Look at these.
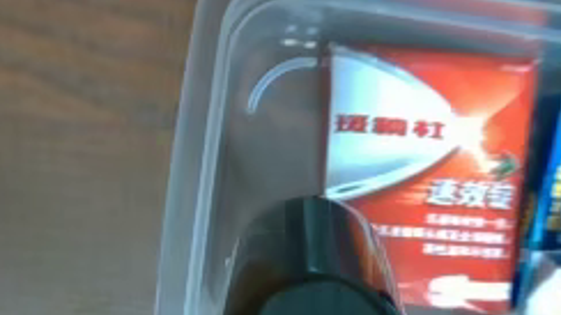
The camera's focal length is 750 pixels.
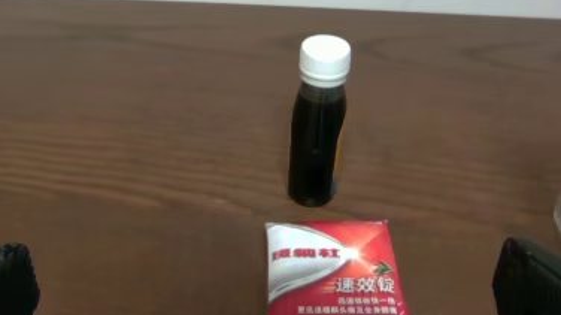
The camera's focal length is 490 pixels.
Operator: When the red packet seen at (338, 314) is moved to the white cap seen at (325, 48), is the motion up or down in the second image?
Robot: Up.
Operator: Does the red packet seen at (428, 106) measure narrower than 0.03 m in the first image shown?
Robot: No.
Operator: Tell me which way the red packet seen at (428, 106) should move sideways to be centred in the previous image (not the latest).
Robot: Left.
